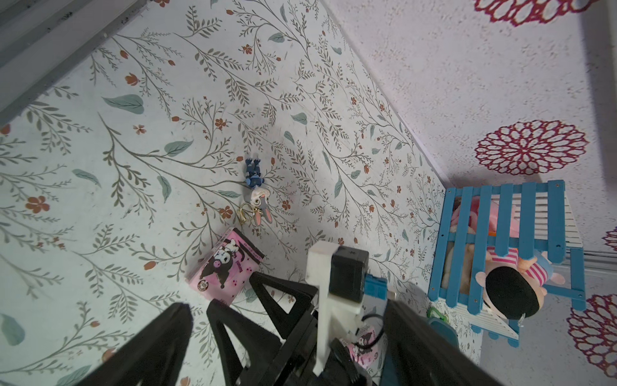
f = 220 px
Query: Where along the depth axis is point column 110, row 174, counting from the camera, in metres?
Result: 0.21 metres
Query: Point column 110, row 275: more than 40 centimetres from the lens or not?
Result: nope
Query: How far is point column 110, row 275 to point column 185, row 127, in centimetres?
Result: 16 centimetres
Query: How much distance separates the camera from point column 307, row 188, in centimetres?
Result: 35 centimetres
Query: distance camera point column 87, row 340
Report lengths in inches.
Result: 7 inches
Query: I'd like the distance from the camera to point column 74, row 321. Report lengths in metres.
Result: 0.19 metres
